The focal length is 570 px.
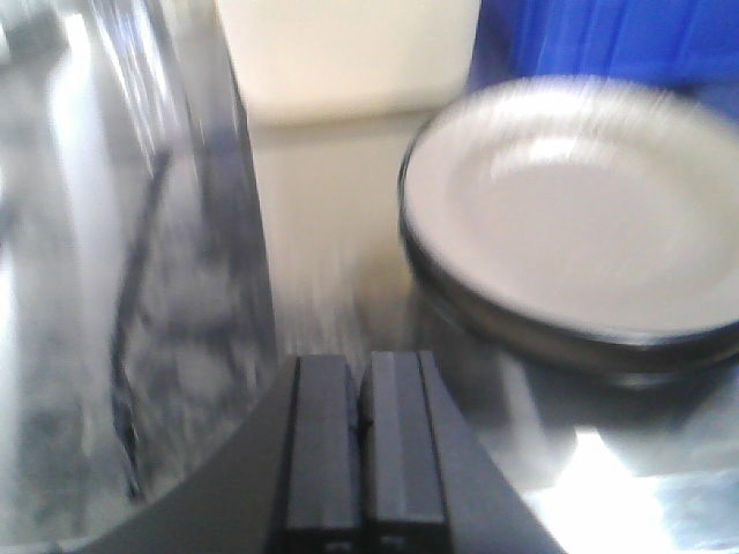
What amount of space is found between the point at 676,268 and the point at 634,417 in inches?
3.36

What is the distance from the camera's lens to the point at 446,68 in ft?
1.722

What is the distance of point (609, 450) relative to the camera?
29.0cm

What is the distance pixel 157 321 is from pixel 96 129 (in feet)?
0.880

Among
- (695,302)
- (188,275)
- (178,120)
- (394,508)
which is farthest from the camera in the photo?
(178,120)

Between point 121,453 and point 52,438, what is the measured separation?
4.2cm

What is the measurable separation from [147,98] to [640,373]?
20.34 inches

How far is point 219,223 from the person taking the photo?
0.438 meters

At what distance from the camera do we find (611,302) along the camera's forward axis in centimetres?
30.2

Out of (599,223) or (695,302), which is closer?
(695,302)

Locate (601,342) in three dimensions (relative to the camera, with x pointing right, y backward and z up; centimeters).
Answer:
(11.2, -26.0, -4.1)

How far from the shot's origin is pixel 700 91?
529 millimetres

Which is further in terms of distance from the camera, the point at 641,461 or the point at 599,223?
the point at 599,223

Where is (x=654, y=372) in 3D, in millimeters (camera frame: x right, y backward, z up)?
(140, -268, -56)

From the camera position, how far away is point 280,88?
516 mm

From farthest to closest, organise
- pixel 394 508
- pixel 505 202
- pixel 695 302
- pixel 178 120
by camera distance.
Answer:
pixel 178 120, pixel 505 202, pixel 695 302, pixel 394 508

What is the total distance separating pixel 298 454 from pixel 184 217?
0.387 metres

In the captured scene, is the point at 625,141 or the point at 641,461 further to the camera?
the point at 625,141

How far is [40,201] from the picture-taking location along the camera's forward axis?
1.538 feet

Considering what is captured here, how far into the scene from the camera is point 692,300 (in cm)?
28.6

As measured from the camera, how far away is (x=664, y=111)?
1.255ft

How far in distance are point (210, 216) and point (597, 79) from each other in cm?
37.3

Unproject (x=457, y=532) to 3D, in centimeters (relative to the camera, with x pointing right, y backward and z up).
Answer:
(1.2, -6.7, -3.3)
